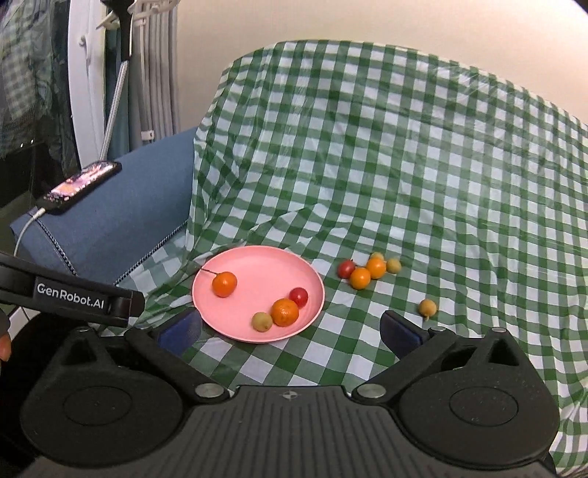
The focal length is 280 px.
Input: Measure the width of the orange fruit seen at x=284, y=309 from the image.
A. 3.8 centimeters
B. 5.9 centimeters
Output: A
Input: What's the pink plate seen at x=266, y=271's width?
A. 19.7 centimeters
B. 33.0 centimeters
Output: A
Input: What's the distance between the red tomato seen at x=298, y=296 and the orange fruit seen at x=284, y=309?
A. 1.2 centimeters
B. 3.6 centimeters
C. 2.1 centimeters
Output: B
